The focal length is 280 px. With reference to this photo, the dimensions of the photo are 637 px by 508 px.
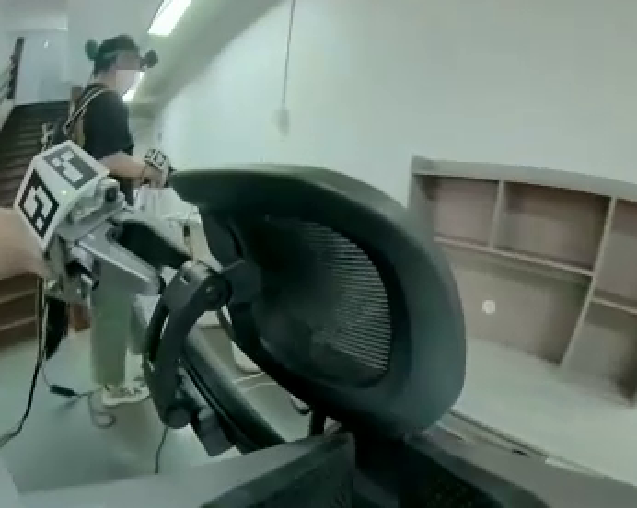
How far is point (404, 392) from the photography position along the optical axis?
4.07 inches

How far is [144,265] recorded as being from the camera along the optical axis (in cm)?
27.5

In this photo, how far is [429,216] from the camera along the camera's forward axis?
994mm

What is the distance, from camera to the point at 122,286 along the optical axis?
0.848ft

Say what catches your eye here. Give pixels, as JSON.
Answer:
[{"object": "chair", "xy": [334, 300]}]
